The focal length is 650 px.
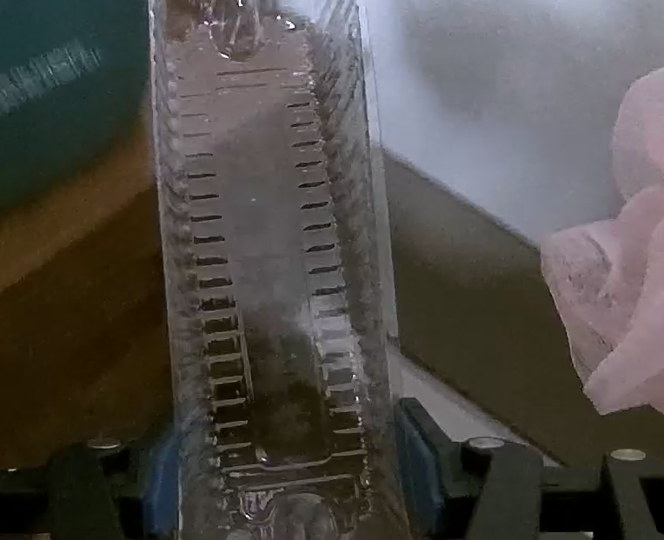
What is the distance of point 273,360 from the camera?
5.38 inches

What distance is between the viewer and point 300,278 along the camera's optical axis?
5.47 inches

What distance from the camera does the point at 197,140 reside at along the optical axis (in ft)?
0.457

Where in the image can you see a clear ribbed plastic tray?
(272, 234)

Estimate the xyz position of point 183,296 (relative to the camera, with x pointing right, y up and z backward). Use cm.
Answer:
(-3.1, -0.6, -13.6)

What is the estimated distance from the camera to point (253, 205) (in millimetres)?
139

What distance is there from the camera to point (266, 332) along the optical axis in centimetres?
13.7

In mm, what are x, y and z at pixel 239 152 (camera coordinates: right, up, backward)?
(-20, 26, -140)

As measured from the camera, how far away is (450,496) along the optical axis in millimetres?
98

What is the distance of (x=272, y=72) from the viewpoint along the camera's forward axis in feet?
0.466

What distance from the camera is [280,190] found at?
0.460 feet
